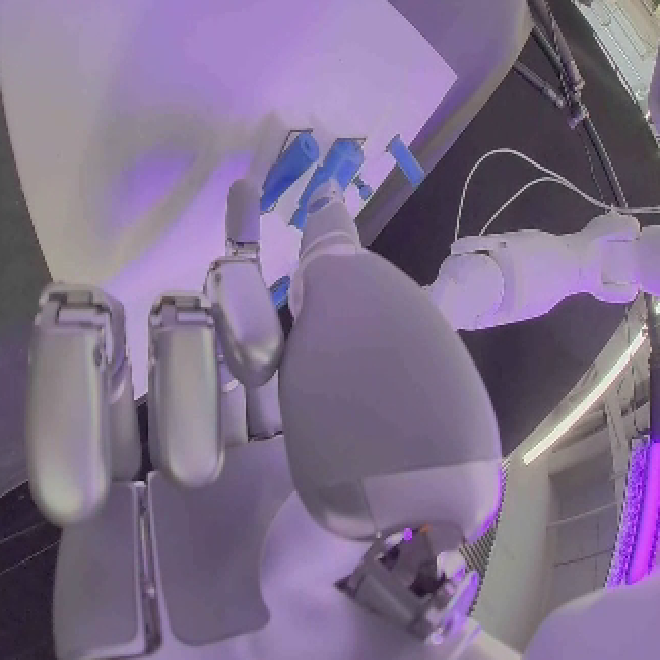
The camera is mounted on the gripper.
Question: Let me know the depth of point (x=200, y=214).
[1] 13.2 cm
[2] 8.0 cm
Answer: 1

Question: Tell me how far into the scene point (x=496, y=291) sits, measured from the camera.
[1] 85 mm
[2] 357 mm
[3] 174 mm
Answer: 2

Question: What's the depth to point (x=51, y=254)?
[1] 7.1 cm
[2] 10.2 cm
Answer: 1

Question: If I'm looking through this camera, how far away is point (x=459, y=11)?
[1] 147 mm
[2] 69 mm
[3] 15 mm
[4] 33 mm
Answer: 1

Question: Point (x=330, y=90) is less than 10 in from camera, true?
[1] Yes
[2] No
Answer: 1

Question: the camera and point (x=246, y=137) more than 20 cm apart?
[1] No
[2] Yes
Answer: 1

